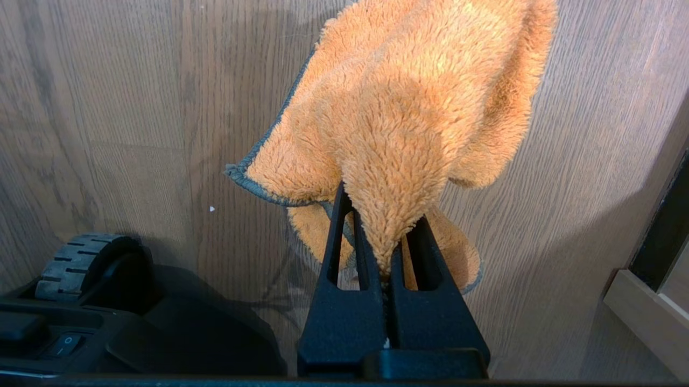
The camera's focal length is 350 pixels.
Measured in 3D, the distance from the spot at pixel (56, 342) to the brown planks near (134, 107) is 10.6 inches.
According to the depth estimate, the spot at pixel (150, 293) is 20.4 inches from the camera.
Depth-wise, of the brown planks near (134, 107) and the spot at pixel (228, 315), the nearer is the brown planks near (134, 107).
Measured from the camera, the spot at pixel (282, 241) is 19.4 inches away.
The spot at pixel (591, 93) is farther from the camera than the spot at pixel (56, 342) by 3.5 inches.
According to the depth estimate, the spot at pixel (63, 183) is 18.6 inches from the camera.
